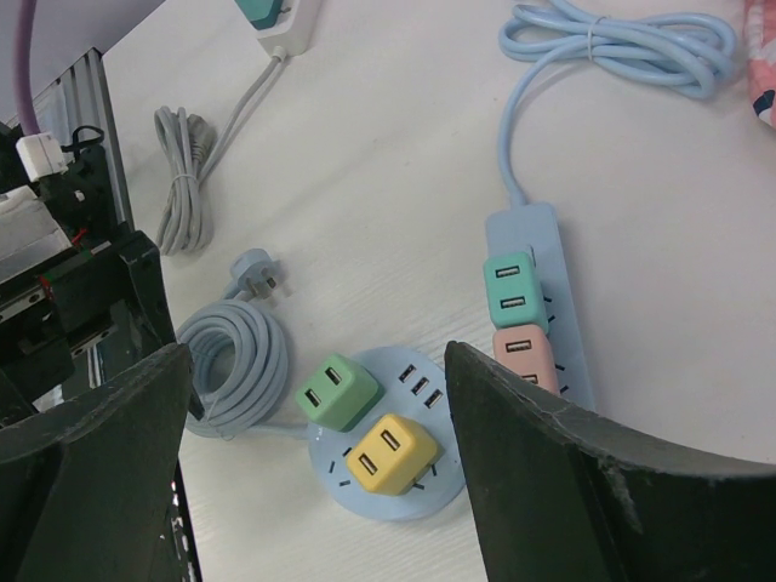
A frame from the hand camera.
Q: How much left-right adjustment before the fingers are lined up with the socket @ column 422, row 485, in cm? Number only. Use signs: + is right.
A: +6.1
Q: What distance along the pointing axis separates the jaws from the socket @ column 422, row 485, in cm? Number only.
A: 2.4
